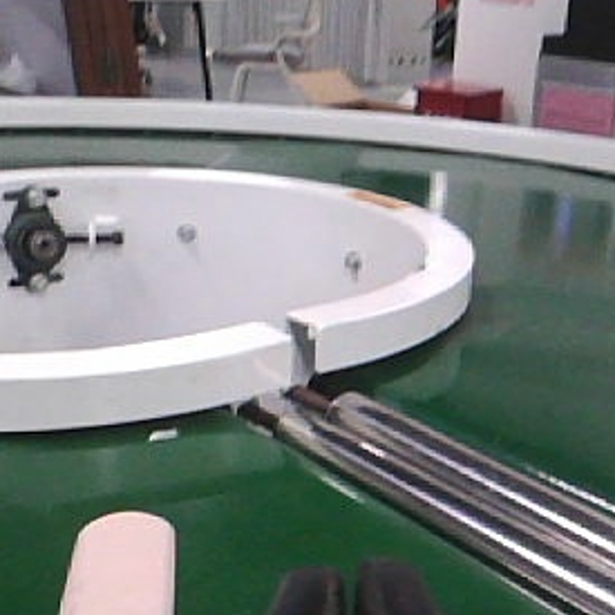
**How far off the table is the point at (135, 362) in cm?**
3.9 cm.

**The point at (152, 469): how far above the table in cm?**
0.0 cm.

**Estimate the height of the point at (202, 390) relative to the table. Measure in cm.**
1.9 cm.

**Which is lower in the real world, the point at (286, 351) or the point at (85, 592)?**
The point at (286, 351).

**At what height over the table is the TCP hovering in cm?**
20.1 cm.

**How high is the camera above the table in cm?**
27.2 cm.

